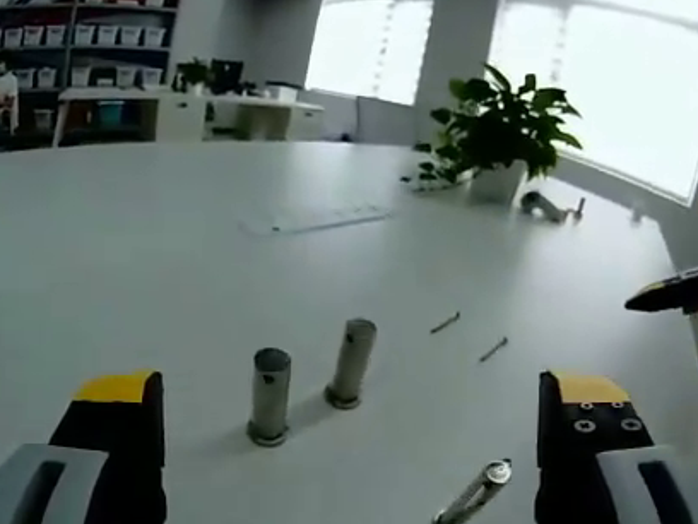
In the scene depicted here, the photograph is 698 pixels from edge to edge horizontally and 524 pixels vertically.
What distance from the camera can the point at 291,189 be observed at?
65.3 cm

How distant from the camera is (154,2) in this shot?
3.277 m

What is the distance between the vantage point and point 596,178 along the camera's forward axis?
1.976m

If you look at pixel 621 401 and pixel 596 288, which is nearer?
pixel 621 401

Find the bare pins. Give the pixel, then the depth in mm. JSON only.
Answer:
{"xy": [271, 396], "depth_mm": 177}

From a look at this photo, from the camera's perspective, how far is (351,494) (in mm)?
176

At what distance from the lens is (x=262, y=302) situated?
0.328m

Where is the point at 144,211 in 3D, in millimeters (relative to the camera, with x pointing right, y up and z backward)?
(-284, 63, -442)

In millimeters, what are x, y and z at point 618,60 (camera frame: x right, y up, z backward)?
(1832, 1271, -1638)

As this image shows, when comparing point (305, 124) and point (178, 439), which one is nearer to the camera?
point (178, 439)

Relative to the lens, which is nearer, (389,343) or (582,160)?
(389,343)

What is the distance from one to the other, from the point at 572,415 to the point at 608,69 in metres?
2.684

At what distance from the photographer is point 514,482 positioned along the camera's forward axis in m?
0.189

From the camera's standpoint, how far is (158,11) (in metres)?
3.415

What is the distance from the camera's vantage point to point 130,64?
3574 mm

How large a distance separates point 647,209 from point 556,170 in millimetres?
727

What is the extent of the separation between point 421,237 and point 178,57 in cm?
503.5

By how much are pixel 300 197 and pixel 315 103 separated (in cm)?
368.8
